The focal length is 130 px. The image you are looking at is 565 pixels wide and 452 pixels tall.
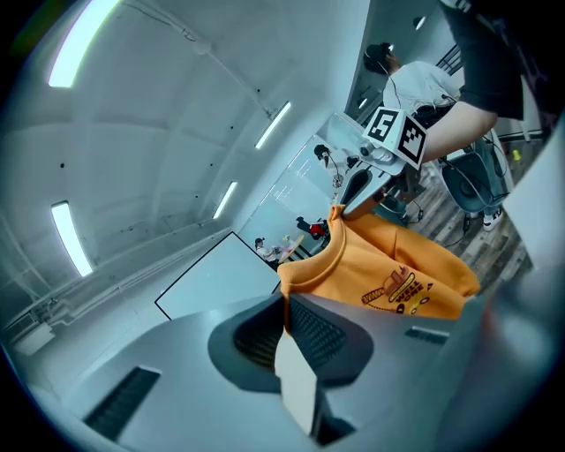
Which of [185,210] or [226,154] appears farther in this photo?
[185,210]

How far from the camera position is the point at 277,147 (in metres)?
3.631

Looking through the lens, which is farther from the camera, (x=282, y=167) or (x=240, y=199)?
(x=240, y=199)

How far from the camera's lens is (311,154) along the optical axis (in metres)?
3.447

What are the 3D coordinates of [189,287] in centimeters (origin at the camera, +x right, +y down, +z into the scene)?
(-95.9, 60.5, 113.8)

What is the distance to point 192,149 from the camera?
2.258 metres

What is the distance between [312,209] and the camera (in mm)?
3861

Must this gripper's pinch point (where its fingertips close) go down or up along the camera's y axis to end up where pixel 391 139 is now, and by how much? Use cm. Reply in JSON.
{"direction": "up", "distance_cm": 17.3}

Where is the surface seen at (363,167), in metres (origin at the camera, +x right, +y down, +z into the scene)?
(0.144, -0.110, 0.206)

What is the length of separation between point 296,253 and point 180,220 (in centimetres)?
361.8

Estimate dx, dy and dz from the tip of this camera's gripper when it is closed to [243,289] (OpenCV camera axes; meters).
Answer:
(-0.451, 0.625, 1.271)

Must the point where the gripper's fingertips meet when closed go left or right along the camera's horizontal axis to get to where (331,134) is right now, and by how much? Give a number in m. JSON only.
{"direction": "right", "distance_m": 1.373}

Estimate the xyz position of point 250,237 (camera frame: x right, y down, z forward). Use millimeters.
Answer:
(-1177, 308, 4716)

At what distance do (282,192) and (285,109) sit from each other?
2240 mm

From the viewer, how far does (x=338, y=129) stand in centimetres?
310.9

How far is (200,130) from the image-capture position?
6.812 ft

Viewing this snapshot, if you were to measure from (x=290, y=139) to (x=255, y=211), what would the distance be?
2.503 m

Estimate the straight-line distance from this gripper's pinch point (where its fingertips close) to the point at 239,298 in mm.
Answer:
1481

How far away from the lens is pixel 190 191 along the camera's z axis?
309.5 centimetres

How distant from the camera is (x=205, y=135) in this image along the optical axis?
226.3 centimetres

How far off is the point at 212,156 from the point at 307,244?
145.08 inches

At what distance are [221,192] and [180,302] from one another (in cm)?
374.9

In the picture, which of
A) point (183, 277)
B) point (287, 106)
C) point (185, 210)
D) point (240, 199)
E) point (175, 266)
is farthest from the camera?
point (240, 199)

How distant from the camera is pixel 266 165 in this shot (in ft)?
12.727

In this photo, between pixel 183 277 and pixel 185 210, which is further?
pixel 185 210

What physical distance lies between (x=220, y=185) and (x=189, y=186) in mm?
1010

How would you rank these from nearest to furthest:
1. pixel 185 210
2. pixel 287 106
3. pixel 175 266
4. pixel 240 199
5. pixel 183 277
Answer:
pixel 183 277 → pixel 287 106 → pixel 175 266 → pixel 185 210 → pixel 240 199
